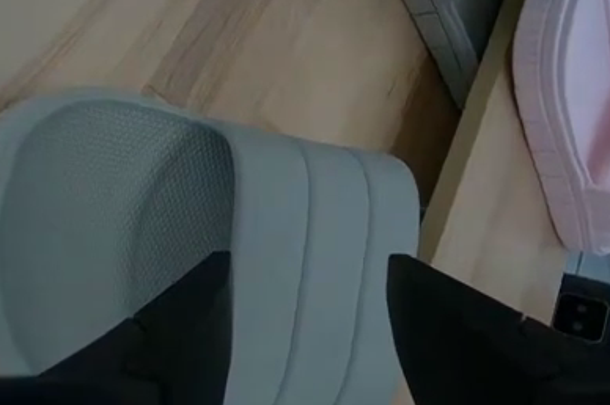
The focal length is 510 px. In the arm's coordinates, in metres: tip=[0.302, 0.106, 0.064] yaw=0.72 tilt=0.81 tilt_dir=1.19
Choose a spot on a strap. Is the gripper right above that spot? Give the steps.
Strap: at (302, 275)
Going straight down, the gripper lands at: (169, 256)
Error right in the picture ≈ 0.025 m
Error up in the picture ≈ -0.005 m
Picture right, in the arm's axes = (cos(yaw), sin(yaw)) = (cos(0.72), sin(0.72)) = (0.752, 0.659)
Picture up, in the arm's axes = (-sin(yaw), cos(yaw)) = (-0.659, 0.752)
Move = error right * picture right + error up * picture up = 0.025 * (0.752, 0.659) + (-0.005) * (-0.659, 0.752) = (0.022, 0.013) m
Goal = tip + move = (0.302, 0.106) + (0.022, 0.013) = (0.324, 0.119) m
Length of the move = sqrt(0.022^2 + 0.013^2) = 0.026 m
Lined up (within 0.02 m)? 0.026 >= 0.02, so no
